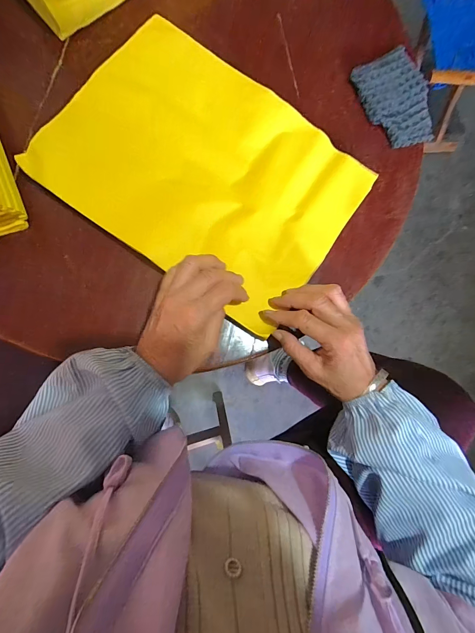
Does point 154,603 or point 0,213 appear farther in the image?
point 0,213

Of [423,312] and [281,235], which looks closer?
[281,235]

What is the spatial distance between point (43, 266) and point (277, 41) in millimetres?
449

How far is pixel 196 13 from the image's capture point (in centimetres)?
42.7

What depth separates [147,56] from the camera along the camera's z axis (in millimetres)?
376

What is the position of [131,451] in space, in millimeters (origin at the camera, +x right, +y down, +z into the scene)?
(-102, 130, 297)

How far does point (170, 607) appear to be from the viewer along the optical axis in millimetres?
160

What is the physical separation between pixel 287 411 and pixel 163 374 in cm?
63.6

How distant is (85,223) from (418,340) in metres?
0.992

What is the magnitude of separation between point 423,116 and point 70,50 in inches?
19.35

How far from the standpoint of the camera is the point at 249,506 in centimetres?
22.8

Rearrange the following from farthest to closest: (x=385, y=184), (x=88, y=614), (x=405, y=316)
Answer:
(x=405, y=316) → (x=385, y=184) → (x=88, y=614)

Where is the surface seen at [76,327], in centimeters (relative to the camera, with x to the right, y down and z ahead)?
(-19.6, 1.3, 37.5)

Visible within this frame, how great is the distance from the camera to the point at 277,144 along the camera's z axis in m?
0.396

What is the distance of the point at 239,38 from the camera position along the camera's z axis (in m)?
0.436

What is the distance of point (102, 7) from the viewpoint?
1.272 ft

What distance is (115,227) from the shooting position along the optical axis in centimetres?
36.7

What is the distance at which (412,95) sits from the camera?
447 mm

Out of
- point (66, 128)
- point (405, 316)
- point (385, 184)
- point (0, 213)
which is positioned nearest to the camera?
point (0, 213)

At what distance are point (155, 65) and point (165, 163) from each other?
0.118 m

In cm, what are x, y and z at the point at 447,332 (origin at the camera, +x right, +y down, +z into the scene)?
(66.7, 5.1, 97.9)

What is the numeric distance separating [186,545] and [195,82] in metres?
0.475

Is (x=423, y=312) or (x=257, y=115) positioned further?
(x=423, y=312)
